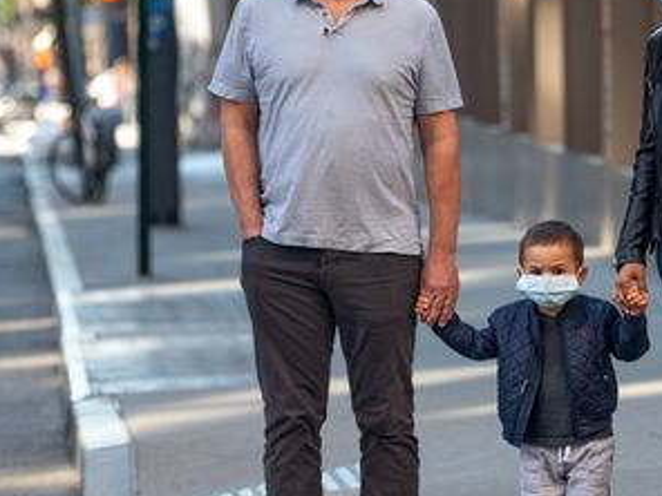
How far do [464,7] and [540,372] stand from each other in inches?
962

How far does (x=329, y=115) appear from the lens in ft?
28.4

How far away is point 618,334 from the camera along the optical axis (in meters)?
8.74

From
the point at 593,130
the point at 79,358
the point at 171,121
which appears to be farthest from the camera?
the point at 171,121

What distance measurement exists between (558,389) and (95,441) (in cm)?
532

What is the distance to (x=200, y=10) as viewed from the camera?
2906 inches

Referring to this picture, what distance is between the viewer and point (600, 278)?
21.5 metres

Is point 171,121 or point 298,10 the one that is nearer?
point 298,10

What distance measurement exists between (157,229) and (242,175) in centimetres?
2266

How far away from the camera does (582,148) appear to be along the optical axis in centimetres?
2606

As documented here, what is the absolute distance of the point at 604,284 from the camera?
67.7ft

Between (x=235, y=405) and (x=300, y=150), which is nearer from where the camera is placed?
(x=300, y=150)

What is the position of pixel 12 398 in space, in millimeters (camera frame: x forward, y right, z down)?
(18211, -1726, 817)

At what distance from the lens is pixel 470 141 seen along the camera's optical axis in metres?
32.8

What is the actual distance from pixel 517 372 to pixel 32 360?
1197cm

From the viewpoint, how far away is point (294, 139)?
342 inches

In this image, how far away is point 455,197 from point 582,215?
16704 mm

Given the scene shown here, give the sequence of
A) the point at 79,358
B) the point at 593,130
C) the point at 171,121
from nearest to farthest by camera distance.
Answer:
the point at 79,358 < the point at 593,130 < the point at 171,121

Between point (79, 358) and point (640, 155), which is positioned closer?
point (640, 155)

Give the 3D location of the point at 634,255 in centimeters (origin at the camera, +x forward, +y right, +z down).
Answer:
(888, 80, 2)

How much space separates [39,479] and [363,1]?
6469 millimetres

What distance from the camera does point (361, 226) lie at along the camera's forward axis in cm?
873

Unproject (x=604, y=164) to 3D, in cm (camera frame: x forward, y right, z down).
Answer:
(2474, 202, -62)
